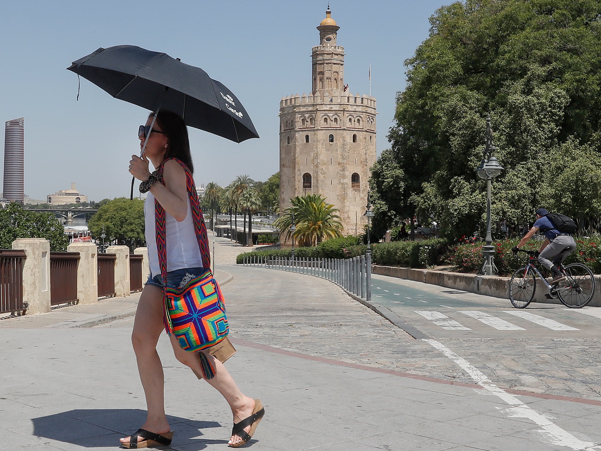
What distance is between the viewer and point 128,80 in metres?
4.54

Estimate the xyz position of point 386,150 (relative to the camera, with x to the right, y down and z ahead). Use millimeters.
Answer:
(6340, -5561, 51772)

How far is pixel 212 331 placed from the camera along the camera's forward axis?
12.8 ft

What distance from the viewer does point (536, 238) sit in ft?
63.0

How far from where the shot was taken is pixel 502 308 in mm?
13729

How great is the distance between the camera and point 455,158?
29.6 metres

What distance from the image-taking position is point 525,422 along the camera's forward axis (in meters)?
4.73

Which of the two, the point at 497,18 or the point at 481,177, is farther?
the point at 497,18

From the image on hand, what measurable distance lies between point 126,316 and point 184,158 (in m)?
9.00

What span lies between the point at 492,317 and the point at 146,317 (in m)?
8.47

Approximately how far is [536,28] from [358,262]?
792 inches

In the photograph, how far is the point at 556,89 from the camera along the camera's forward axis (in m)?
27.9

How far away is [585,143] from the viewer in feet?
98.7

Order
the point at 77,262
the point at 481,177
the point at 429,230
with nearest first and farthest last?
the point at 77,262
the point at 481,177
the point at 429,230

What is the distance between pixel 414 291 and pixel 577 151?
33.6ft

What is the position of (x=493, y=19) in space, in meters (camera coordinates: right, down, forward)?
(9.16, -9.75, 33.17)

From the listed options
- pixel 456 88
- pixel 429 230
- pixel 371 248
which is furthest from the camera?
pixel 429 230

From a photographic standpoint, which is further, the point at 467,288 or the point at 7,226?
the point at 7,226

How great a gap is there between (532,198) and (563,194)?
111cm

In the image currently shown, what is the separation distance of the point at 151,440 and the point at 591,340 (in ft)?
21.3

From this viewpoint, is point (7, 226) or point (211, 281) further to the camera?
point (7, 226)

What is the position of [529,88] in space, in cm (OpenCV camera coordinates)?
(943, -565, 2889)

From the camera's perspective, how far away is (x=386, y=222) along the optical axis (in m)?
51.6
